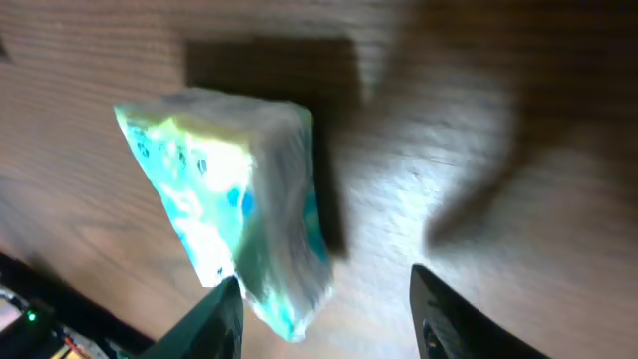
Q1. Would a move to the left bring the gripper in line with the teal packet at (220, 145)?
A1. yes

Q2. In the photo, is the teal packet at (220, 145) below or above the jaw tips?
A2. above

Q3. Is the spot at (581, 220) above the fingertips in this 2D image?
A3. yes

